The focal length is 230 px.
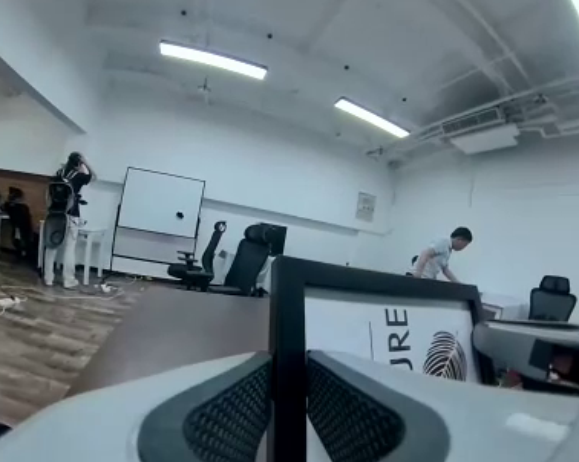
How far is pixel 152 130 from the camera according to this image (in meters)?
3.250

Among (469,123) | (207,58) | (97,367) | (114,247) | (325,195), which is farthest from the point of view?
(325,195)

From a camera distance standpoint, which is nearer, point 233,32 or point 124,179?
point 233,32

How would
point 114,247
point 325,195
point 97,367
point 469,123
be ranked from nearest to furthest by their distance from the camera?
point 97,367 → point 469,123 → point 114,247 → point 325,195

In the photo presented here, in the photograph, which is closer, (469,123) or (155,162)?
(469,123)

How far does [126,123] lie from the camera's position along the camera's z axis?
10.121ft

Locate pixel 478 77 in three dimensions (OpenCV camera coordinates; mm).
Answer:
(2474, -2056, 2213)

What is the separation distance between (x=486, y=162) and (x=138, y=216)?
5.574m

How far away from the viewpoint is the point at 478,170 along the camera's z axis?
3.170 metres

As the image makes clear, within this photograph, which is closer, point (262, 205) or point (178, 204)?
point (178, 204)

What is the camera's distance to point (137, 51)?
98.83 inches

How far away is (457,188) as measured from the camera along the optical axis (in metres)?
3.525

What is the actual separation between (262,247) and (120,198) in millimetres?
2766

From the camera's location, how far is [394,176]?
16.296 ft

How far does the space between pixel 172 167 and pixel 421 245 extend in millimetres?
4592

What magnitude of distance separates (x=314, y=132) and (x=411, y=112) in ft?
5.822

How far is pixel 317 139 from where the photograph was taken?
14.007 ft

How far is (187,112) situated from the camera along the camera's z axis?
3.434 m

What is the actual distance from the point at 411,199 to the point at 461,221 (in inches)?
48.79

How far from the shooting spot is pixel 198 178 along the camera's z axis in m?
3.544

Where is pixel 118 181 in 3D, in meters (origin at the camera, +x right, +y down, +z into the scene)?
(-2.641, -0.787, 3.093)

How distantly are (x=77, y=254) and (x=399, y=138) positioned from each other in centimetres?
580.3

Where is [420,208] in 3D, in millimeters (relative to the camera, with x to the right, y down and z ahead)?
(2584, -453, 4201)
